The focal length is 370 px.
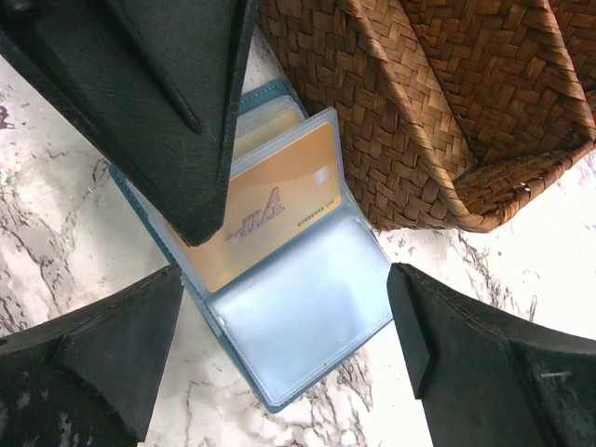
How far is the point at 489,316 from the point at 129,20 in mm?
111

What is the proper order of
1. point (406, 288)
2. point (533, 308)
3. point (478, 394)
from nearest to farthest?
point (478, 394) → point (406, 288) → point (533, 308)

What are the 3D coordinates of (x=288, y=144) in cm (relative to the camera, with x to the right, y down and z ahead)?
(-0.6, -3.7, 16.6)

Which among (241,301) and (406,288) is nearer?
(406,288)

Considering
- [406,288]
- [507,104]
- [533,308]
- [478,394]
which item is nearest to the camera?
[478,394]

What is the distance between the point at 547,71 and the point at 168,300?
219mm

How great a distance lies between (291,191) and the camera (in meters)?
0.180

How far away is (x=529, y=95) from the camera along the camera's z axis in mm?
200

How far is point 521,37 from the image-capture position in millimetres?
198

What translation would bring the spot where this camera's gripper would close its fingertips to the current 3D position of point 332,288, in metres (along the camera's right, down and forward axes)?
(0.024, 0.015, 0.056)

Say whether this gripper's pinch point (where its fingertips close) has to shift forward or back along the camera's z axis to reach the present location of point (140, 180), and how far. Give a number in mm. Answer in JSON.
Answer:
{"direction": "back", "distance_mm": 48}

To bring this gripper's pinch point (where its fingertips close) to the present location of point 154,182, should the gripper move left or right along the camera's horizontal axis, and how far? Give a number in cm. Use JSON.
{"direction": "left", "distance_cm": 3.6}

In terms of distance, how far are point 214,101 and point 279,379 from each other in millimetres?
143

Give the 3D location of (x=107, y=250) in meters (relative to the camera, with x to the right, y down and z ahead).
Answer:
(-0.094, 0.012, 0.175)

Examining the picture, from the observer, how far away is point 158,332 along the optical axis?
126 mm

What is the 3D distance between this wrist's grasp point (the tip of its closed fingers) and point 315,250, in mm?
56

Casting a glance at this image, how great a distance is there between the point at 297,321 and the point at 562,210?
235mm

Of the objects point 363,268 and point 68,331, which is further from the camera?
point 363,268

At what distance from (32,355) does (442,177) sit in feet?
0.464

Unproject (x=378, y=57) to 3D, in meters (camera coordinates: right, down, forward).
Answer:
(0.030, -0.066, 0.143)

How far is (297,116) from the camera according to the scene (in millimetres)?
205

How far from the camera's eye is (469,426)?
0.084 m

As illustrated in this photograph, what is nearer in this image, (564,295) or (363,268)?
(363,268)

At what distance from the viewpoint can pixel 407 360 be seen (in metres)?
0.137

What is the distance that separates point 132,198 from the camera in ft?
0.579

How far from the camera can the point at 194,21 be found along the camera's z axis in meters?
0.093
